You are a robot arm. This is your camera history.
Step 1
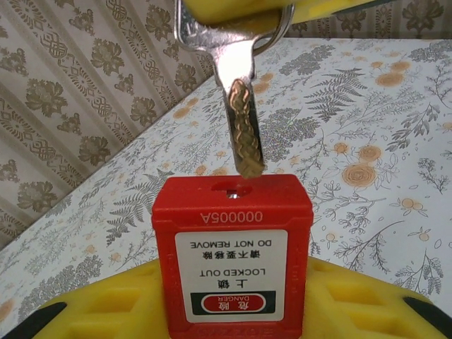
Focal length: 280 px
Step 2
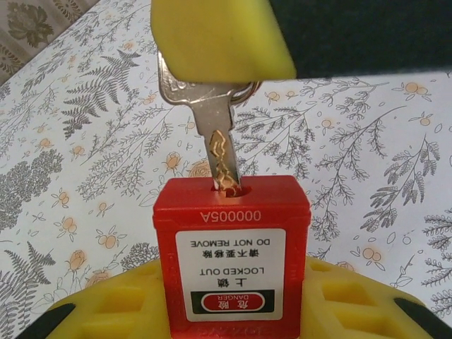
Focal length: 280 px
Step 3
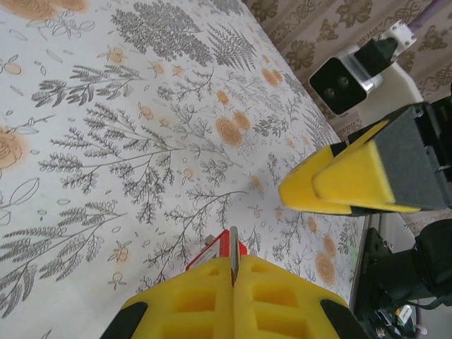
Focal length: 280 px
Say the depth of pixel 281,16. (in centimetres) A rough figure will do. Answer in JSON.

{"estimate_cm": 62}

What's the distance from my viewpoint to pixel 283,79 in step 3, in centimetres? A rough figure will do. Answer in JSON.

{"estimate_cm": 54}

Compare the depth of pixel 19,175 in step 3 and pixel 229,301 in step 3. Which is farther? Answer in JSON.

{"estimate": "pixel 19,175 in step 3"}

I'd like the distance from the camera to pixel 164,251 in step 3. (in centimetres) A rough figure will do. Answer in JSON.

{"estimate_cm": 20}

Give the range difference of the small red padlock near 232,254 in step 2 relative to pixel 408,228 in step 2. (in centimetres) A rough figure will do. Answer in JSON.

{"estimate_cm": -16}

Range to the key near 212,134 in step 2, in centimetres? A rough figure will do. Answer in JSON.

{"estimate_cm": 7}

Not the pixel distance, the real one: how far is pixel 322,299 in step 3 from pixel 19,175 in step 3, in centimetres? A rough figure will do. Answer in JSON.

{"estimate_cm": 18}

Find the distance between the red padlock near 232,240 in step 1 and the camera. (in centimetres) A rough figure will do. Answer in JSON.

{"estimate_cm": 7}

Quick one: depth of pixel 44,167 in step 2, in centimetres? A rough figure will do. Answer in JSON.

{"estimate_cm": 34}

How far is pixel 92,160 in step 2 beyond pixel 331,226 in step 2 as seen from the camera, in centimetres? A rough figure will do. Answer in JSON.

{"estimate_cm": 9}

